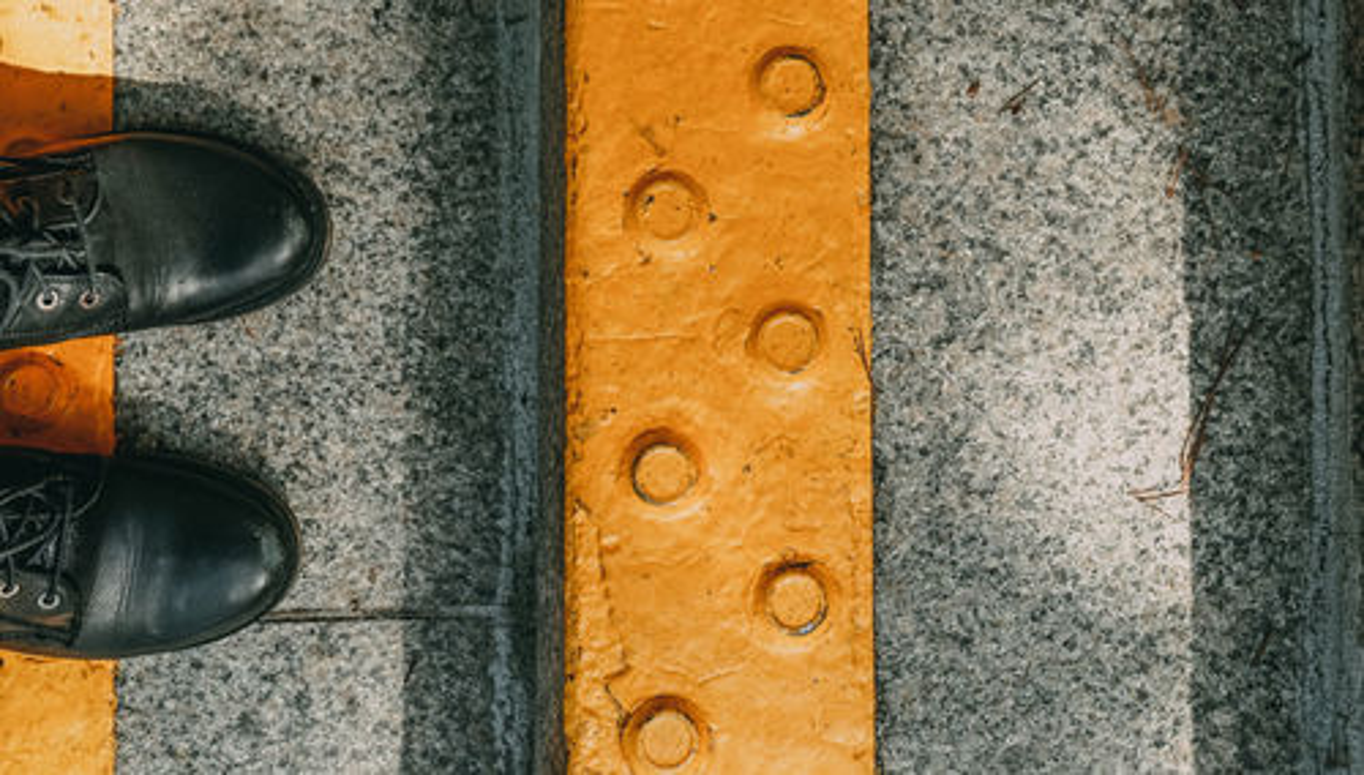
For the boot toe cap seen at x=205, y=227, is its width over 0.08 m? Yep
